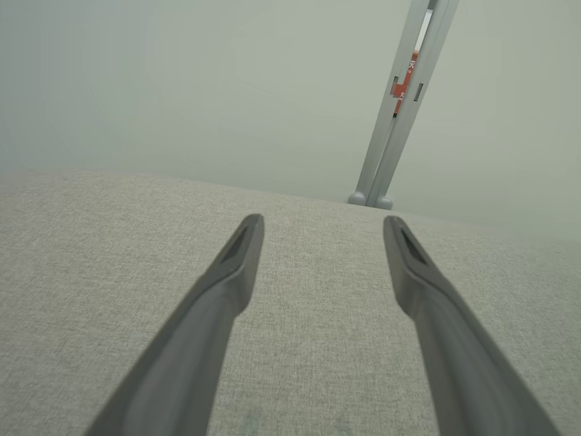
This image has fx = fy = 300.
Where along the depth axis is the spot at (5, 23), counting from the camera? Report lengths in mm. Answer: Along the camera's viewing axis, the spot at (5, 23) is 534 mm out.
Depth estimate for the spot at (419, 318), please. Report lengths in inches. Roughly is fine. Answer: The spot at (419, 318) sits 3 in from the camera.
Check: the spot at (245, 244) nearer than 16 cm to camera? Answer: yes
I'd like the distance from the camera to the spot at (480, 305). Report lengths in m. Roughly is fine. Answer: Along the camera's viewing axis, the spot at (480, 305) is 0.25 m out.
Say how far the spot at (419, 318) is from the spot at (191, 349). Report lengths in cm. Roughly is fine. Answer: The actual distance between the spot at (419, 318) and the spot at (191, 349) is close to 5 cm.
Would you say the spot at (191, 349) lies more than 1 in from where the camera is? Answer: yes
